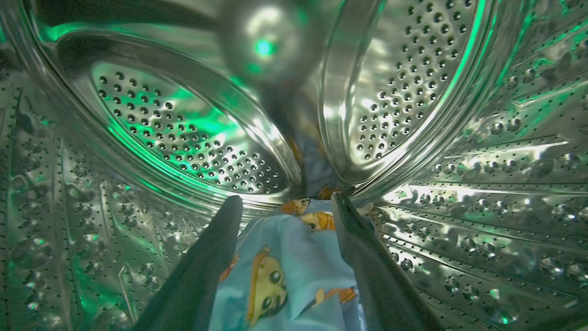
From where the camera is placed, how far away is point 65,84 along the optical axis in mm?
209

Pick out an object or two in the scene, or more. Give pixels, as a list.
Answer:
- clothes (285, 258)
